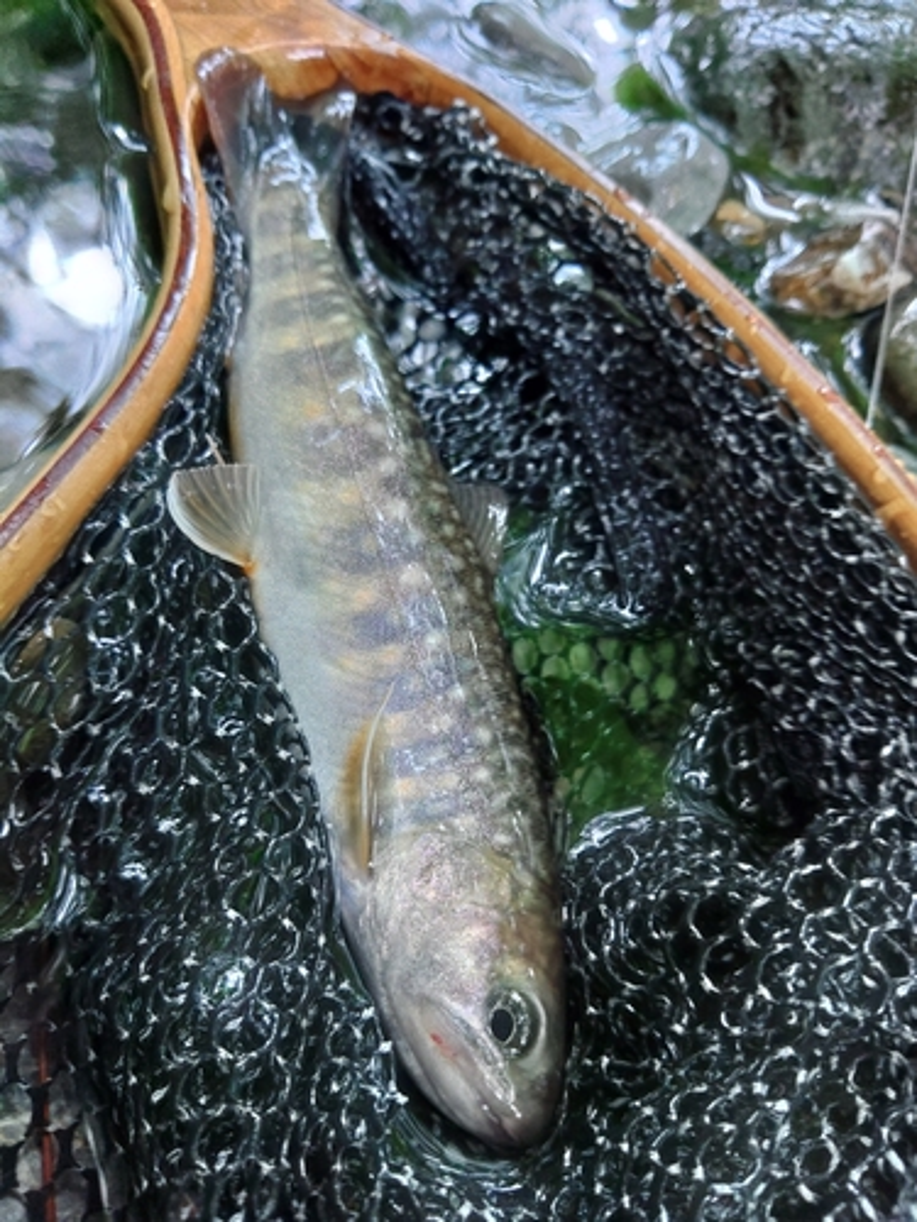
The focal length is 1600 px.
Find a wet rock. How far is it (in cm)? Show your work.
Pixel: (668, 172)
Edges: (585, 147), (720, 194)
Apparent size = √((720 − 585)² + (194 − 147)²) = 143 px
Real size ≈ 4.0 cm
Depth = focal length × real size ÷ apparent size = 1600 × 4.0 ÷ 143 = 44.8 cm
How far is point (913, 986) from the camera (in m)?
0.304
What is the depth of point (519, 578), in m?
0.391
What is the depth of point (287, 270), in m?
0.367
